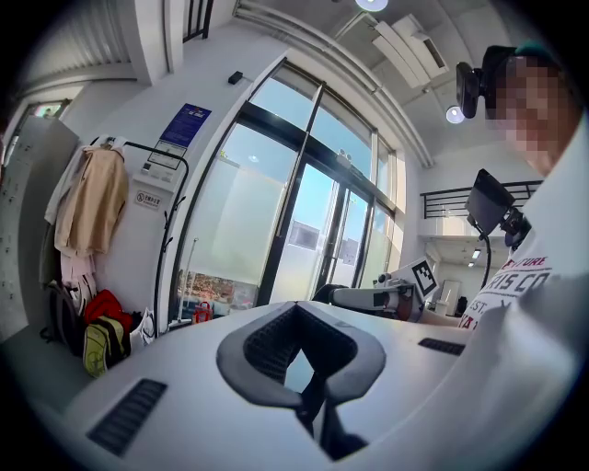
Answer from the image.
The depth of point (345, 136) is 2.3 m.
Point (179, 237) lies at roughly 1.1 m from the camera.
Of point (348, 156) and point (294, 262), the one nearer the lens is point (294, 262).
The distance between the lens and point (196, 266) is 1.3 m.
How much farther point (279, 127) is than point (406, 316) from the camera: 1.4 m.
